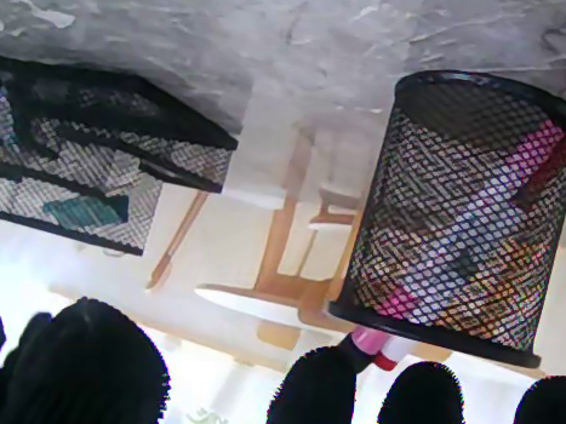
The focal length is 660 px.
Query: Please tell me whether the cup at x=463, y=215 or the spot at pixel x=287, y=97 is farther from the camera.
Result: The spot at pixel x=287, y=97.
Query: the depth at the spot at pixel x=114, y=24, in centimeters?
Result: 31.9 cm.
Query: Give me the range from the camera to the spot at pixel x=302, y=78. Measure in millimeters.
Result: 308 mm.
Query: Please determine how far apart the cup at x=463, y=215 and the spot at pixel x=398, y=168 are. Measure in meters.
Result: 0.034 m.
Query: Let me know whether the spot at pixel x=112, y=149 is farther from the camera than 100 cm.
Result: No.
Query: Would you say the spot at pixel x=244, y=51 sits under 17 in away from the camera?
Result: Yes.
